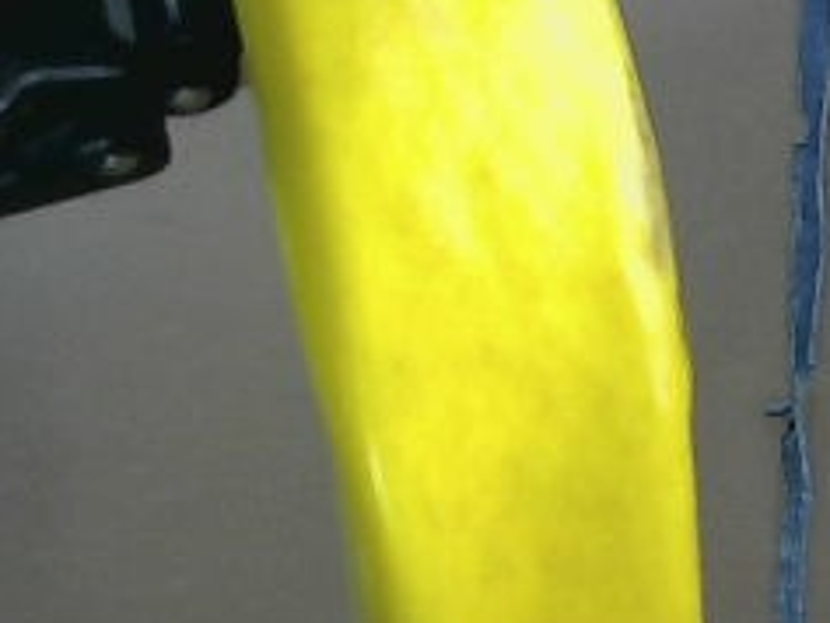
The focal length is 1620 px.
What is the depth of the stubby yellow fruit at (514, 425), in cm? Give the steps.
Actual size ≈ 3.5 cm
Edge pixels: (333, 444), (688, 408)
Size in pixels = √((688 − 333)² + (444 − 408)²) = 357 px
Depth = focal length × actual size ÷ size in pixels = 1620 × 3.5 ÷ 357 = 15.9 cm
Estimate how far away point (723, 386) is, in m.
0.382
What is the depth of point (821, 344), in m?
0.371
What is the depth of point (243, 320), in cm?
47.0
